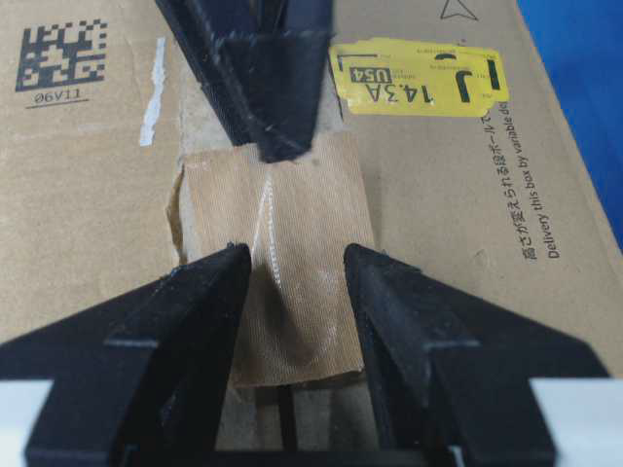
the tape or the yellow sticker in front: the tape
the yellow sticker real-world length: 57 mm
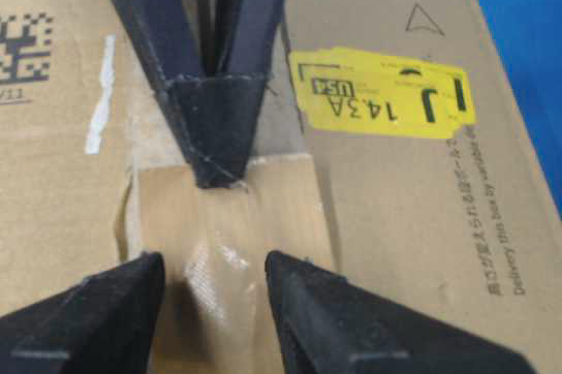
the tape or the black square code in front: the tape
